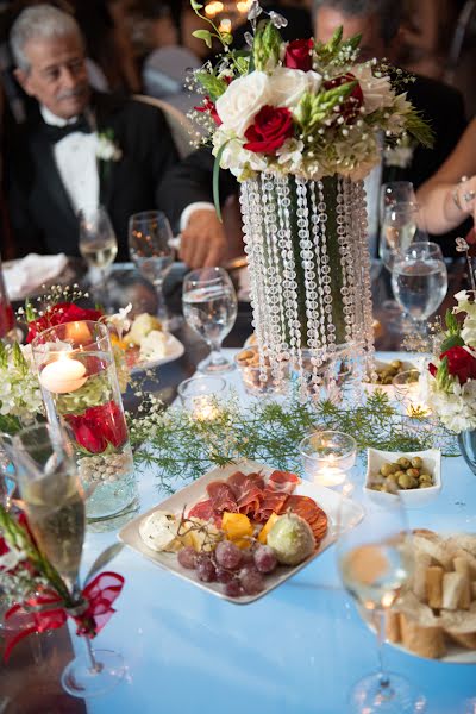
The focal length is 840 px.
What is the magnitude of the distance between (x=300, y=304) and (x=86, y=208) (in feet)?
3.90

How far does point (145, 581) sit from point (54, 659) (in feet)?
0.65

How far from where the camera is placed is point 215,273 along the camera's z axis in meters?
1.97

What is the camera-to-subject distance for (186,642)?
3.95ft

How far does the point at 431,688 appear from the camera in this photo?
3.50ft

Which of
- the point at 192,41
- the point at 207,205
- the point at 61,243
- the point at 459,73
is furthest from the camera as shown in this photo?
the point at 192,41

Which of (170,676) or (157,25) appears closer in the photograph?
(170,676)

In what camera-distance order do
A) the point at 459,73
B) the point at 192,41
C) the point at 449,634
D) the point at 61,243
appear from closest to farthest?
the point at 449,634
the point at 61,243
the point at 459,73
the point at 192,41

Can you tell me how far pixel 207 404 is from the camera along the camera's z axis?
1744mm

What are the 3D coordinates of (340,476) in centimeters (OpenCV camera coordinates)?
(18, 21, 150)

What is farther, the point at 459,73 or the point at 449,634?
the point at 459,73

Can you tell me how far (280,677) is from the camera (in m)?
1.11

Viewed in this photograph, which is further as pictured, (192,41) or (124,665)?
(192,41)

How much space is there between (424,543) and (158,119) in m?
2.88

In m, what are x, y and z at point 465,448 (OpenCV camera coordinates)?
(0.39, 0.16, 1.44)

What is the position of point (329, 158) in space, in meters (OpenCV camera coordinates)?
(0.16, -0.34, 1.46)

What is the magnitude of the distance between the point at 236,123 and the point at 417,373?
644mm

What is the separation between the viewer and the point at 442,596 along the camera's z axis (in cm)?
110

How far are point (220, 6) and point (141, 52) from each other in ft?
18.7

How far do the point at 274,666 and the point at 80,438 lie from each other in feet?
1.81

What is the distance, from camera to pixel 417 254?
194 centimetres

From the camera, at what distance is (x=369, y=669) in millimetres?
1110

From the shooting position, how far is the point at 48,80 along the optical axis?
3.45 meters
